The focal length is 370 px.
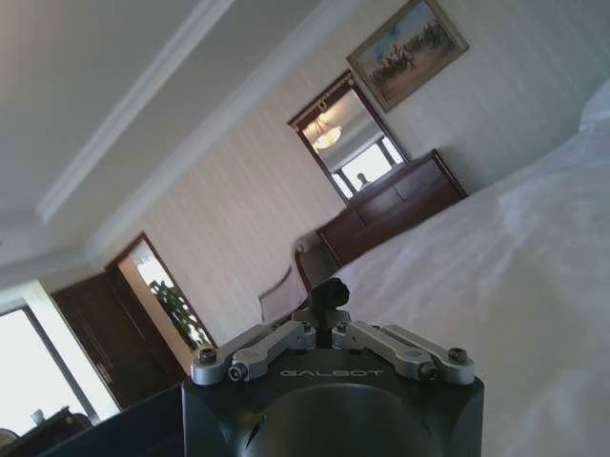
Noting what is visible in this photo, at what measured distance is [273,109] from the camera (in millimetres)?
3669

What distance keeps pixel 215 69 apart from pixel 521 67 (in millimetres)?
2445

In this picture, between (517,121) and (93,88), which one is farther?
(517,121)

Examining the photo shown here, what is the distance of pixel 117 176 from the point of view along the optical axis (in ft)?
12.399

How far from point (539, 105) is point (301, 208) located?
2179 mm

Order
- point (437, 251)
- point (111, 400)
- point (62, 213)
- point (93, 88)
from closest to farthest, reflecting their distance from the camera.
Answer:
point (437, 251) → point (93, 88) → point (62, 213) → point (111, 400)

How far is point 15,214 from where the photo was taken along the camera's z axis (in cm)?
349.0

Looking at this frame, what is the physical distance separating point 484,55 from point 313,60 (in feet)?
4.728

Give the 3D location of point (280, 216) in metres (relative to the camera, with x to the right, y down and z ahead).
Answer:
(-0.205, -0.156, 3.870)

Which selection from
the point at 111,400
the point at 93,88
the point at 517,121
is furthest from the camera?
the point at 111,400

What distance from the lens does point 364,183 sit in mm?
3433

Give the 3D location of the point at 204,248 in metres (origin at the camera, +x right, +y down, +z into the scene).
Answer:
(-1.108, 0.189, 4.314)

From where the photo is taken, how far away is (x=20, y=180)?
3.076 metres

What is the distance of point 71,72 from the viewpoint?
2.410 meters

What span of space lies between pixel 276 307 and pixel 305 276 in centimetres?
101.3

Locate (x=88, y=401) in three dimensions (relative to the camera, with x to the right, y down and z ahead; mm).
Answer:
(-2539, 2032, 4426)

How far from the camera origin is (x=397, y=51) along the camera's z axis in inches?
123.36

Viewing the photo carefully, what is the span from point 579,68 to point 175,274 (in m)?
4.370

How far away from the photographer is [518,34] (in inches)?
110.57

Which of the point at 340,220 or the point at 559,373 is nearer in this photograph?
the point at 559,373

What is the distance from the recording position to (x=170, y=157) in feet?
13.410

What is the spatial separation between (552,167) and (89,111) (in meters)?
3.079

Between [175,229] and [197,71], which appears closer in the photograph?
[197,71]
